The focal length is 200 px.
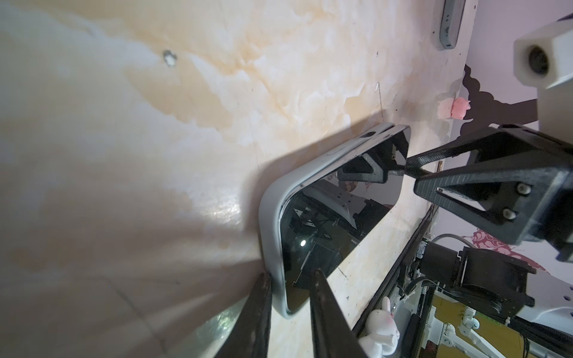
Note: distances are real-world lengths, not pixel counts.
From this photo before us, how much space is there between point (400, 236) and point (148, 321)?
0.337 meters

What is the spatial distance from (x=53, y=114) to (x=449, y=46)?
40.0 centimetres

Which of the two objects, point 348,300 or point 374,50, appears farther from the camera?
point 348,300

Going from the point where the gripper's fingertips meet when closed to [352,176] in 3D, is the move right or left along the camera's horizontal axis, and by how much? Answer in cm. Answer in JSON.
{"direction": "right", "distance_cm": 3.8}

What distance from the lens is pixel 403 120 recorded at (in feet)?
0.706

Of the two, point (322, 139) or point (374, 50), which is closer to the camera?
point (322, 139)

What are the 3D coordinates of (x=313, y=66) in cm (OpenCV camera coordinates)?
(1.1, -4.7, 9.7)

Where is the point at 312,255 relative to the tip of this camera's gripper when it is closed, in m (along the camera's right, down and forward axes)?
(0.013, -0.010, 0.009)

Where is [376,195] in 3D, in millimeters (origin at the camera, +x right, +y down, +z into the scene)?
(67, 18, 155)

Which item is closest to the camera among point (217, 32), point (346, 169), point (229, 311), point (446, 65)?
point (217, 32)

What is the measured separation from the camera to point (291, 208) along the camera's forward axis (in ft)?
0.277

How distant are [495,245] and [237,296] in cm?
78.9

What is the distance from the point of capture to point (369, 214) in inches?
5.95

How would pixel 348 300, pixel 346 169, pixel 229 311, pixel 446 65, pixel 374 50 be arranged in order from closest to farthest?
pixel 229 311, pixel 346 169, pixel 374 50, pixel 348 300, pixel 446 65

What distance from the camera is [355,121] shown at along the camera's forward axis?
138mm

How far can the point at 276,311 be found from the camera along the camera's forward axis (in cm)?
11.2

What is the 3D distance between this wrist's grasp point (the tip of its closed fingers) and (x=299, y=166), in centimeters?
5.4

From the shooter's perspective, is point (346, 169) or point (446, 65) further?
point (446, 65)

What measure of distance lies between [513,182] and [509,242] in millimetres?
46

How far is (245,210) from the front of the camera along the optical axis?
0.273ft

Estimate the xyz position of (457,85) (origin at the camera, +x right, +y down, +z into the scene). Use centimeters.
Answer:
(38.5, -18.3, 46.1)

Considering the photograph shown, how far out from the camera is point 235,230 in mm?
81

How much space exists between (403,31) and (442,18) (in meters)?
0.147

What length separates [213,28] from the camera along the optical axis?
6.1 centimetres

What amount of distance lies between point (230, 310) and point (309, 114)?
0.092m

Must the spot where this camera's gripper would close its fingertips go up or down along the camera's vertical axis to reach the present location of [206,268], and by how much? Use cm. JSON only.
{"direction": "up", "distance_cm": 1.7}

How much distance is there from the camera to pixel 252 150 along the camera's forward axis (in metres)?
0.080
